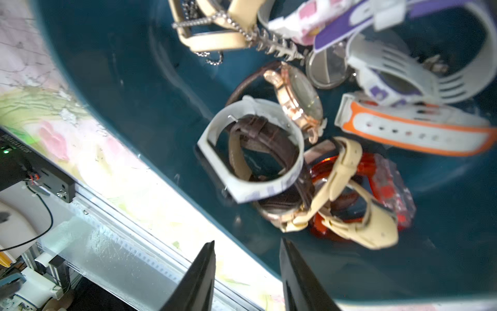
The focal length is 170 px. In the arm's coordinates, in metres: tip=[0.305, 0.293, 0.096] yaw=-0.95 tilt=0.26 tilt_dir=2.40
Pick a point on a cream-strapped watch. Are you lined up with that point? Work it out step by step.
Cream-strapped watch: at (375, 233)
Spot straight below the gripper: (270, 163)
Error right in the picture ≈ 0.063 m
Error up in the picture ≈ 0.014 m, ignoring height (the point only appears below the landing spot because of the viewpoint)
Picture right, in the arm's axes = (cos(yaw), sin(yaw)) = (cos(-0.95), sin(-0.95)) = (0.582, -0.813)
Picture up, in the arm's axes = (-sin(yaw), cos(yaw)) = (0.813, 0.582)
Move = error right * picture right + error up * picture up = 0.063 * (0.582, -0.813) + 0.014 * (0.813, 0.582) = (0.048, -0.043) m
Target = tip + move = (0.305, 0.293) + (0.048, -0.043) = (0.353, 0.250) m
Distance to move = sqrt(0.048^2 + (-0.043)^2) = 0.064 m
Lined up (within 0.02 m)? 0.064 >= 0.02, so no
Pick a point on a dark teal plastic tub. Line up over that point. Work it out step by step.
Dark teal plastic tub: at (151, 90)
Spot straight below the gripper: (270, 163)
Error right in the picture ≈ -0.087 m
Error up in the picture ≈ 0.065 m
Picture right, in the arm's axes = (cos(yaw), sin(yaw)) = (cos(-0.95), sin(-0.95)) = (0.582, -0.813)
Picture up, in the arm's axes = (-sin(yaw), cos(yaw)) = (0.813, 0.582)
Move = error right * picture right + error up * picture up = -0.087 * (0.582, -0.813) + 0.065 * (0.813, 0.582) = (0.002, 0.109) m
Target = tip + move = (0.305, 0.293) + (0.002, 0.109) = (0.307, 0.402) m
Distance to move = sqrt(0.002^2 + 0.109^2) = 0.109 m
Lined up to begin with (within 0.02 m)? 0.109 >= 0.02, so no
